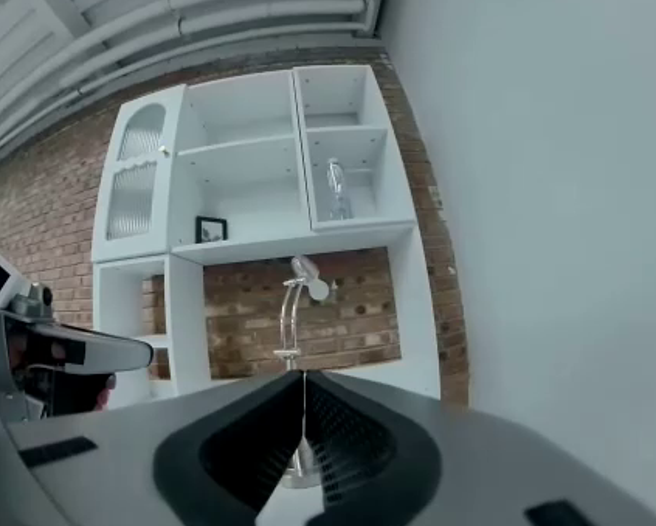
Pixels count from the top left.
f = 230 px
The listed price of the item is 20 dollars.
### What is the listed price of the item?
20 dollars.

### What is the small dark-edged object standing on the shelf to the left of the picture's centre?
A small picture frame.

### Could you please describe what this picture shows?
A gripper with black fingers points towards a white shelving unit that has a few items on it and stands before a brick wall, with a plain pale wall to the right and white pipes overhead.

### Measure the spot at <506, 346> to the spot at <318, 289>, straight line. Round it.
67 centimeters.

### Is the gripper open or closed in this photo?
The gripper appears to be closed, with its finger tips meeting.

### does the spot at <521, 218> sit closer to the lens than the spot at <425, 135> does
Yes.

